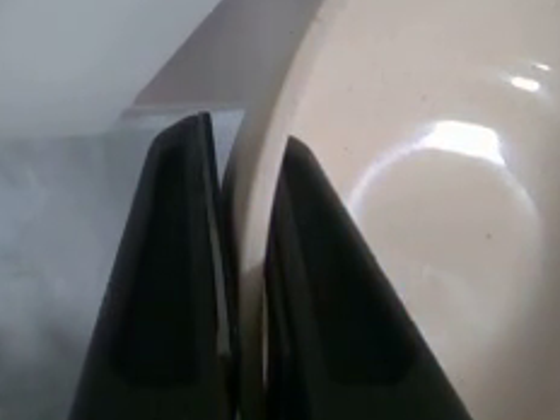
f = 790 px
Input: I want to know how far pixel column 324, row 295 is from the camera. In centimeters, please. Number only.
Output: 8.7
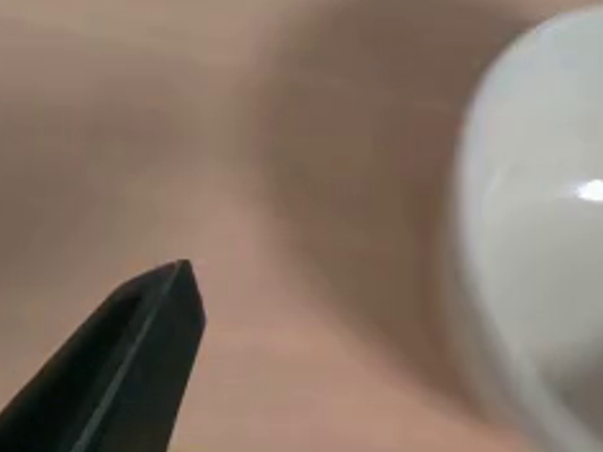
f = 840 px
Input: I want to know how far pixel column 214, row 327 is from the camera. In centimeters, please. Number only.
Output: 20.7
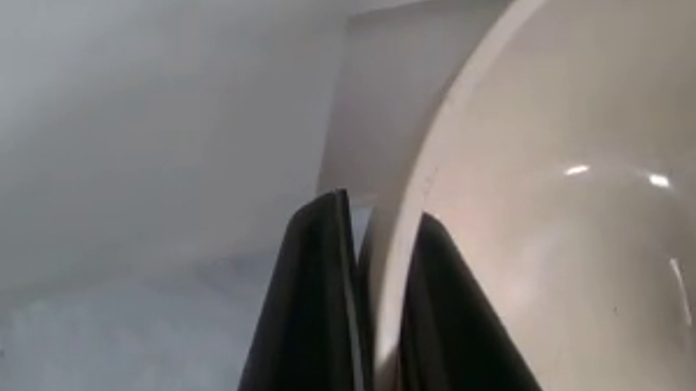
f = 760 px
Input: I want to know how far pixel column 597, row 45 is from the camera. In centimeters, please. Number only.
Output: 14.1
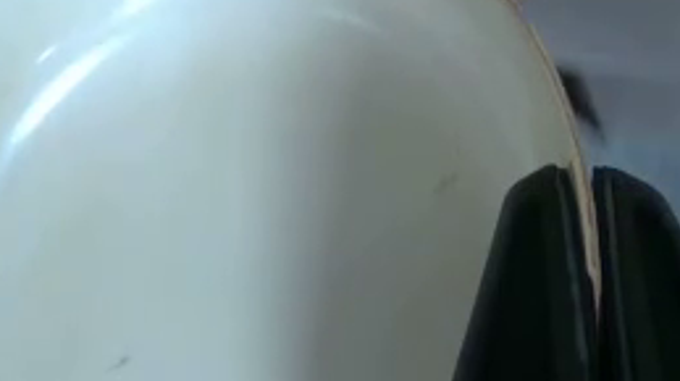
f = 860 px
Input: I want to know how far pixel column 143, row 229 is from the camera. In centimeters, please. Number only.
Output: 17.7
